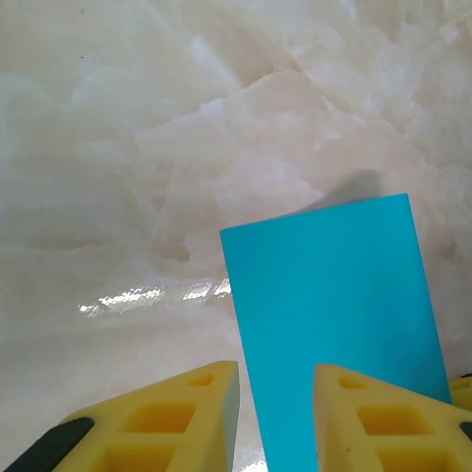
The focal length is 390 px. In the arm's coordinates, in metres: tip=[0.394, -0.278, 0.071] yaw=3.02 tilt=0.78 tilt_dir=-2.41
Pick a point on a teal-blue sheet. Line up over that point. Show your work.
Teal-blue sheet: pixel (330, 287)
Where the gripper would land: (194, 347)
Gap right in the picture: about 0.050 m
Gap up in the picture: about 0.022 m
Picture right, in the arm's axes = (cos(yaw), sin(yaw)) = (cos(3.02), sin(3.02)) = (-0.993, 0.121)
Picture up, in the arm's axes = (-sin(yaw), cos(yaw)) = (-0.121, -0.993)
Move = gap right * picture right + gap up * picture up = 0.050 * (-0.993, 0.121) + 0.022 * (-0.121, -0.993) = (-0.052, -0.016) m
Goal = tip + move = (0.394, -0.278) + (-0.052, -0.016) = (0.342, -0.294) m
Length of the move = sqrt((-0.052)^2 + (-0.016)^2) = 0.054 m
Lined up before moving (within 0.02 m)? 0.054 >= 0.02, so no
